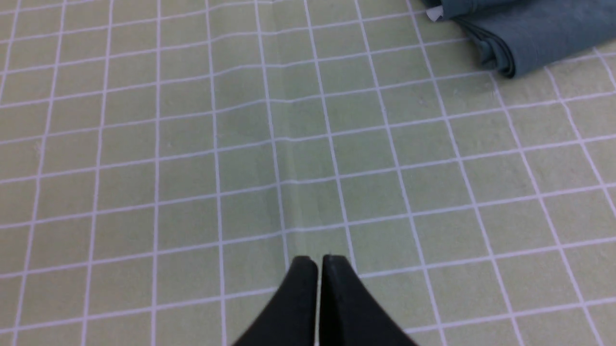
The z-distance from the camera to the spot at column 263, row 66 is 39.0 centimetres.
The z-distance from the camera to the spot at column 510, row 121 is 35.2 centimetres.
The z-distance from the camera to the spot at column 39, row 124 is 37.8 centimetres.
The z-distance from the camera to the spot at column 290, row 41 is 40.2 centimetres.
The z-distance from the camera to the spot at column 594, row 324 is 28.2 centimetres.
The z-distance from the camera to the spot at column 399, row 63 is 38.3 centimetres.
